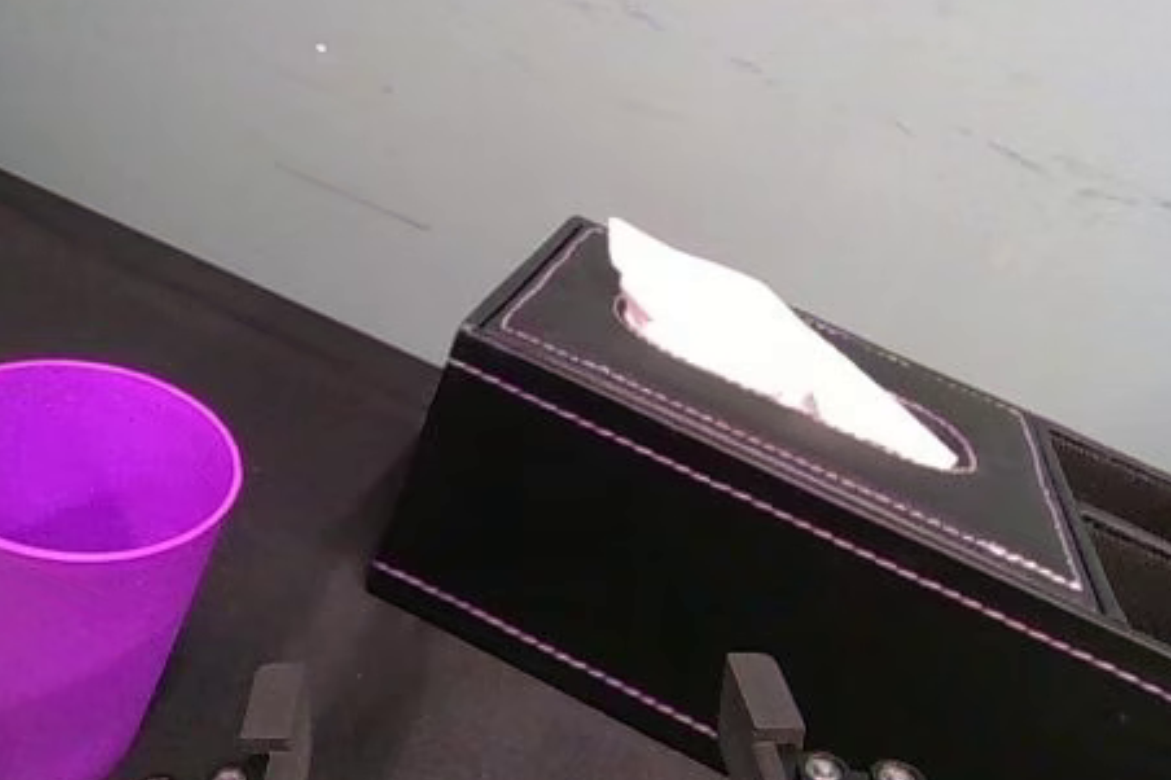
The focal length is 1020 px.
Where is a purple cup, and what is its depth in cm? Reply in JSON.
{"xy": [68, 485], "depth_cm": 23.7}
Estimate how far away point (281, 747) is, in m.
0.16
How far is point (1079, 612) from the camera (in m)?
0.24
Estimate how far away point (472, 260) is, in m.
0.70
